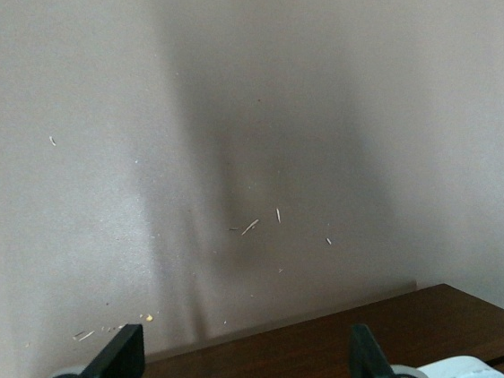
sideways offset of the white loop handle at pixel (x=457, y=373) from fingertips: 9.4 cm to the right
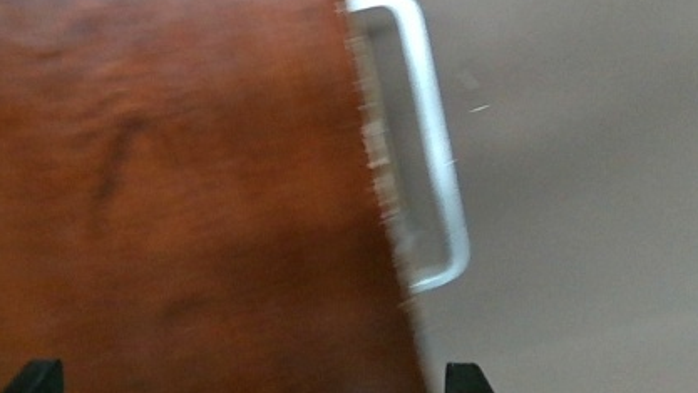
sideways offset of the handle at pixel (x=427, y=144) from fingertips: 11.1 cm to the right
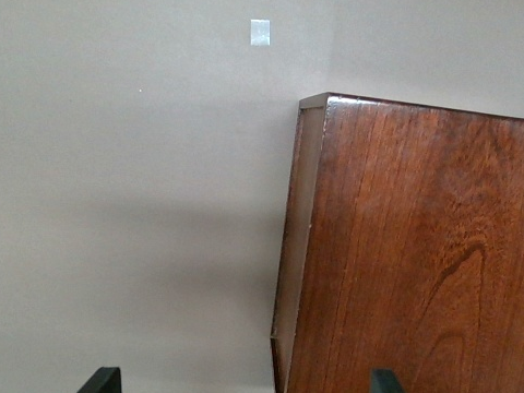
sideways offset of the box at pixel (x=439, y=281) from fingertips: 16.3 cm to the right
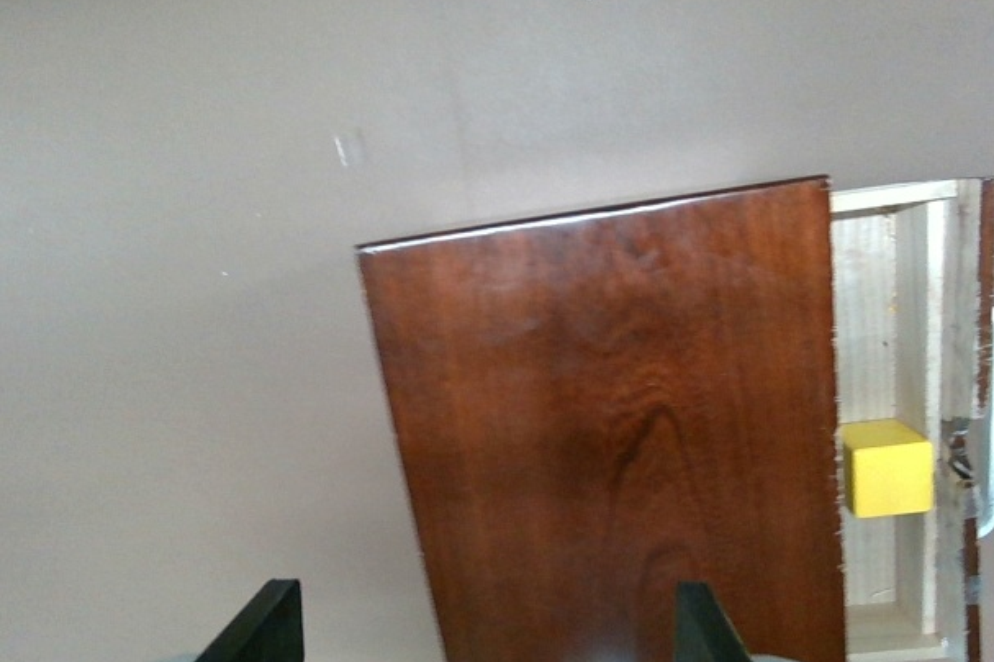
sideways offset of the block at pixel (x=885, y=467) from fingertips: 23.9 cm to the right
